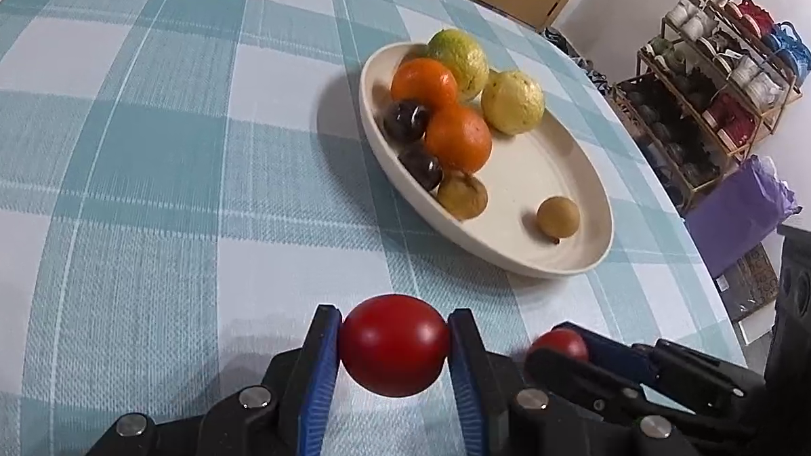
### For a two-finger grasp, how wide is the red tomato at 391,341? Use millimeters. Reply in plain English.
roughly 32 millimetres

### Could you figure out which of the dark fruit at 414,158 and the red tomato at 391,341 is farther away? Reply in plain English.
My answer is the dark fruit.

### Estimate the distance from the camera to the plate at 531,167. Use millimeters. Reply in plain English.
Close to 332 millimetres.

